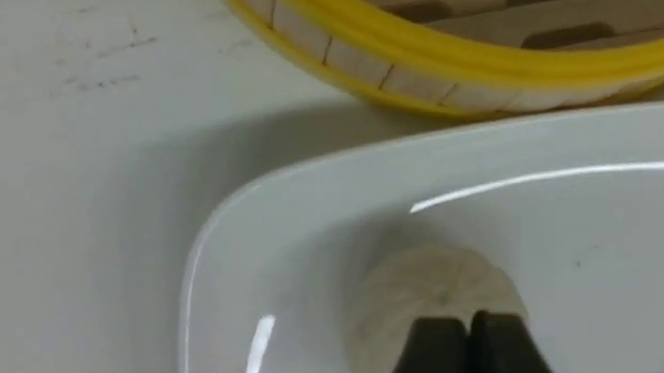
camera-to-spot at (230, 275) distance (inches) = 11
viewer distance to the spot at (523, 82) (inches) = 10
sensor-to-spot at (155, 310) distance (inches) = 11
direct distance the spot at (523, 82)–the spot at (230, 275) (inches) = 4
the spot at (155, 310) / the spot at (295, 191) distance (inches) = 2
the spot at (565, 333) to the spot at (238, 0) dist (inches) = 5
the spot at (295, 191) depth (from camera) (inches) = 11
